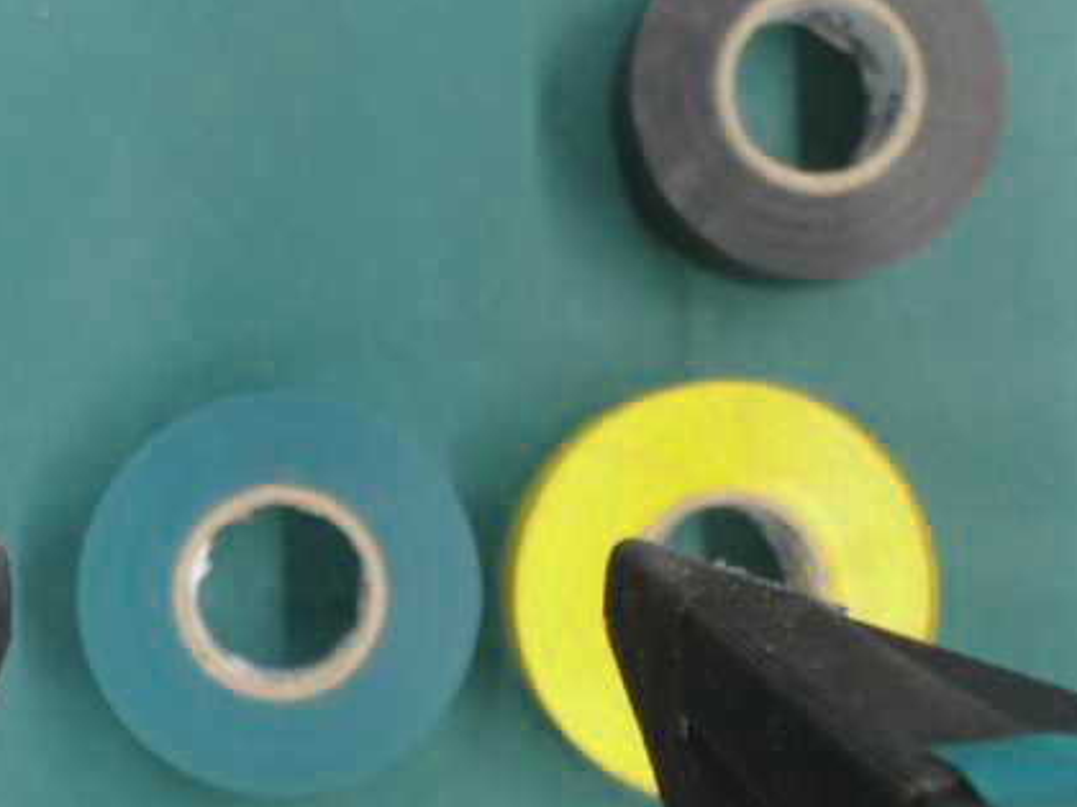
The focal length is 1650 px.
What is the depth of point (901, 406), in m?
0.32
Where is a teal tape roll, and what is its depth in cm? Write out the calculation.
Position in the image: (250, 728)
Edges: (177, 764), (381, 423)
Size in the image = √((381 - 177)² + (764 - 423)²) = 397 px
Real size ≈ 7.1 cm
Distance from the camera = focal length · real size / size in the image = 1650 · 7.1 / 397 = 29.5 cm
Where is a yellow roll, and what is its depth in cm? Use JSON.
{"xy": [762, 449], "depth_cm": 29.8}
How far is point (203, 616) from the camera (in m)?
0.31
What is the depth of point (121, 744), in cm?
31.6
